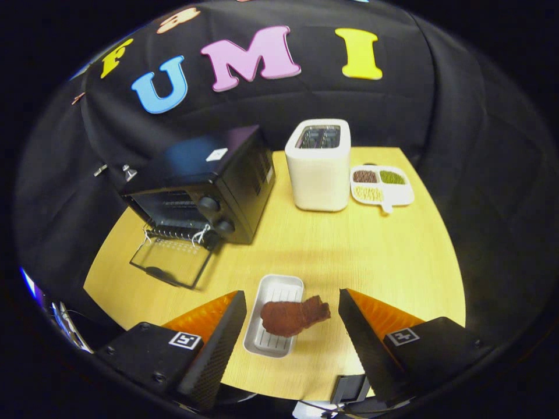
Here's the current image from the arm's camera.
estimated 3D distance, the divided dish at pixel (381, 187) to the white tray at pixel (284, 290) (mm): 338
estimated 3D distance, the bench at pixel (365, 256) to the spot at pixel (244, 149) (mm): 319
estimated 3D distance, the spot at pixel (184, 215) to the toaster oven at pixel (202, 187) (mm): 264
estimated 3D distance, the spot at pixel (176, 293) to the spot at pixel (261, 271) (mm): 210
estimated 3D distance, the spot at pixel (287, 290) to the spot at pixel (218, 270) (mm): 158
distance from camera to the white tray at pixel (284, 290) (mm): 285
